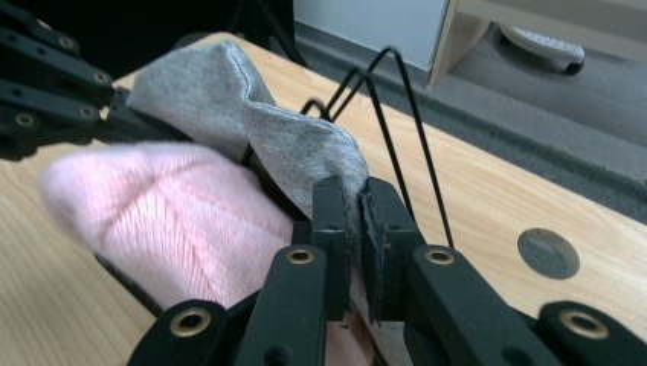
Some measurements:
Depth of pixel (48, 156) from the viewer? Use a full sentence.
Relative to the camera, pixel (48, 156) sits at a depth of 0.375 metres.
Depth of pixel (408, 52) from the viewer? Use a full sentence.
Relative to the camera, pixel (408, 52) sits at a depth of 1.386 metres.
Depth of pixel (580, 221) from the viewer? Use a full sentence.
Relative to the camera, pixel (580, 221) sits at a depth of 0.307 metres.
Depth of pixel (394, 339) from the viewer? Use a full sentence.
Relative to the camera, pixel (394, 339) sits at a depth of 0.101 metres.
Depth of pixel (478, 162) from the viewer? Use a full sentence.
Relative to the camera, pixel (478, 162) sits at a depth of 0.357 metres.
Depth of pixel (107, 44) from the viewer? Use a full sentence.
Relative to the camera, pixel (107, 44) sits at a depth of 1.241 metres.
